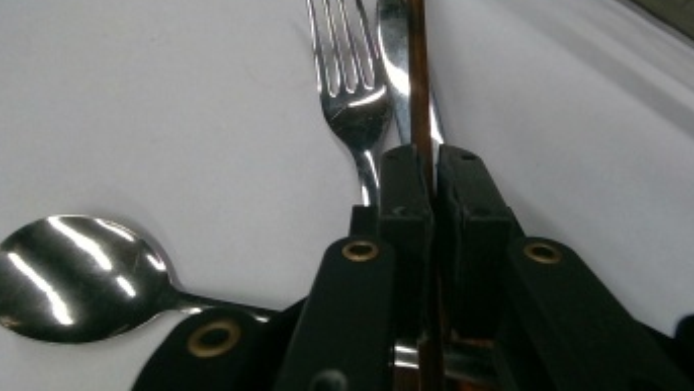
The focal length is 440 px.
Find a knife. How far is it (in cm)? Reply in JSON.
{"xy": [393, 27], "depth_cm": 16.4}
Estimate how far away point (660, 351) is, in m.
0.05
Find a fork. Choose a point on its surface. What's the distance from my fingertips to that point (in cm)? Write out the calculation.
Where the fingertips would meet: pixel (416, 173), depth ~ 11.2 cm
Fork: pixel (351, 77), depth ~ 15.9 cm
Forward = object depth - fingertip depth = 15.9 - 11.2 = 4.7 cm
Right of the fingertips ~ -2.0 cm
Down from the fingertips ~ -3.2 cm
Distance = sqrt(forward**2 + right**2 + down**2) = sqrt(4.7**2 + (-2.0)**2 + (-3.2)**2) = 6.0 cm
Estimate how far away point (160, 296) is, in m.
0.13
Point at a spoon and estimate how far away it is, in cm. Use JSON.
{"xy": [77, 284], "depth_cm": 12.6}
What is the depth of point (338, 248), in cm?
7.0
